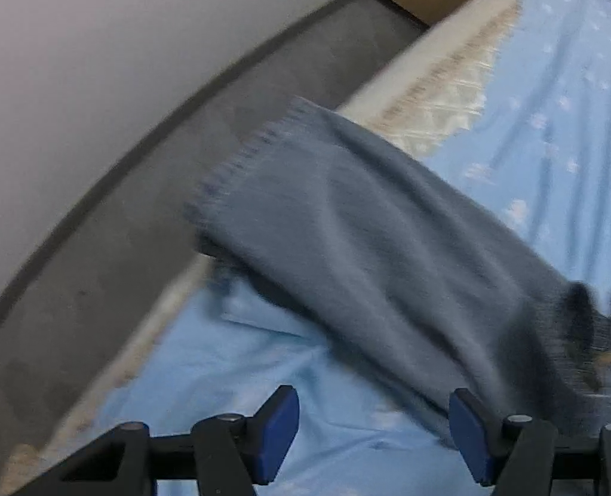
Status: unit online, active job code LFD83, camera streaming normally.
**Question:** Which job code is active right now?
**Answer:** LFD83

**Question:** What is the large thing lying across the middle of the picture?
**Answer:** A dark grey-blue piece of cloth

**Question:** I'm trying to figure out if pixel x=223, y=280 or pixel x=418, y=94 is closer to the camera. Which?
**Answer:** pixel x=223, y=280

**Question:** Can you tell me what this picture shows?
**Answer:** A two-fingered gripper is held over a dark grey-blue cloth lying on a light blue patterned sheet, with a grey floor and a pale wall to the left.

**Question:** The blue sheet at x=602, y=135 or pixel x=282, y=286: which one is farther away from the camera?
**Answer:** the blue sheet at x=602, y=135

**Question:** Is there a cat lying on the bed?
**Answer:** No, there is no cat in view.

